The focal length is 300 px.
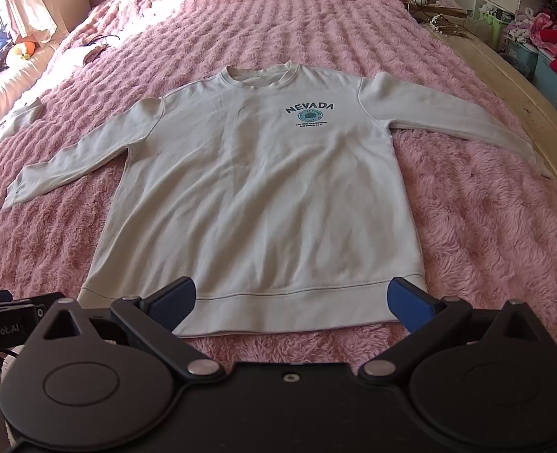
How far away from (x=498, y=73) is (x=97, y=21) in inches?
81.20

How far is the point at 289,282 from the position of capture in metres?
0.36

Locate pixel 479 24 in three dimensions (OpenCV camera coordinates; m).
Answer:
(1.644, -1.654, 1.598)

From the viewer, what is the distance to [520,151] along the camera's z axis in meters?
0.44

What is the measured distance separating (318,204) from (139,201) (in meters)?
0.29

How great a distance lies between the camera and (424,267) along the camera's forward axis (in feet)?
1.09

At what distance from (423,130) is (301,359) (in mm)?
423

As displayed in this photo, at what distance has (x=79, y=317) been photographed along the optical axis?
0.07 metres

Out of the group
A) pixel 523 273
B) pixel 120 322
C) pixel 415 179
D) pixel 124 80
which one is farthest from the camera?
pixel 124 80

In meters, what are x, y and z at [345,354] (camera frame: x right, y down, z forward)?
(0.070, 0.139, 0.295)

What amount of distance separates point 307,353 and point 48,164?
70.7cm

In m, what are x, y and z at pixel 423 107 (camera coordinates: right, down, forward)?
(0.285, -0.234, 0.504)

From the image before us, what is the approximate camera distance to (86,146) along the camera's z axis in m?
0.57

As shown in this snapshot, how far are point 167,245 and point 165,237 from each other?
0.050ft

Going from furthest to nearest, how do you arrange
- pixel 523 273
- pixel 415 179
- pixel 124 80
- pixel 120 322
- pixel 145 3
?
pixel 145 3, pixel 124 80, pixel 415 179, pixel 523 273, pixel 120 322

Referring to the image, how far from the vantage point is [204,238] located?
41.3cm

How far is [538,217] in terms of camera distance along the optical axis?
0.32 m

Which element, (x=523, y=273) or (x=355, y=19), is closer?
(x=523, y=273)

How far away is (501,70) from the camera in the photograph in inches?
30.29

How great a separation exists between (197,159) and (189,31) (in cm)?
87.5

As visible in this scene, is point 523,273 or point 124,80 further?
point 124,80

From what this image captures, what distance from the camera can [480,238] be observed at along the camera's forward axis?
33.1 cm

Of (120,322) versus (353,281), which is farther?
(353,281)
